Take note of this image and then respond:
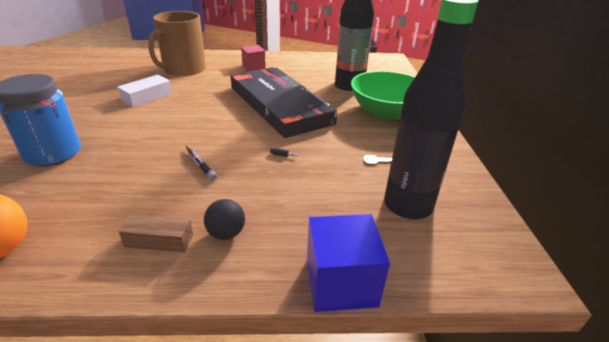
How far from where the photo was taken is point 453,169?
0.53 meters

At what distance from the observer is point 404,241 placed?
0.41 metres

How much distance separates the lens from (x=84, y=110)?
0.63 metres

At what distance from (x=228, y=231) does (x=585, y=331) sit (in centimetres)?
51.1

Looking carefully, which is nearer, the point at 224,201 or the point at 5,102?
the point at 224,201

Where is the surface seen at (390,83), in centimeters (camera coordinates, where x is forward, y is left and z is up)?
(68.9, -15.5, 15.9)

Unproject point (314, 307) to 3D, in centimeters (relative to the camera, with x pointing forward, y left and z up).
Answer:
(33.3, -0.9, -12.0)

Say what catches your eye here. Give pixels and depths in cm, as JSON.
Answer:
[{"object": "ball", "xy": [224, 219], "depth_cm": 37.8}, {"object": "box", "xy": [283, 101], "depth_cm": 62.0}, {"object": "cube", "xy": [253, 58], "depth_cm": 78.3}, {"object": "bowl", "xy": [383, 91], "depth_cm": 69.0}]

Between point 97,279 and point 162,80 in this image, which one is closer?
point 97,279

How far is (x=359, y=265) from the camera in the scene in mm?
306

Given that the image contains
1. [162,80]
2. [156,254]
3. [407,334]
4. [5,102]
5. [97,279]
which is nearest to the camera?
[97,279]

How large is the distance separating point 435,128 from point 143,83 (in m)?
0.52

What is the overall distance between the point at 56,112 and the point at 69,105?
19.2cm

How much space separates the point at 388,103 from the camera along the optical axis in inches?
22.94

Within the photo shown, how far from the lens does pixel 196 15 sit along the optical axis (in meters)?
0.76

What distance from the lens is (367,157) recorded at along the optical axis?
535 millimetres

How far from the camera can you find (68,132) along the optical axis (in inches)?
19.61

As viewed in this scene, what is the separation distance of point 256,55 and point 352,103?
24.1cm
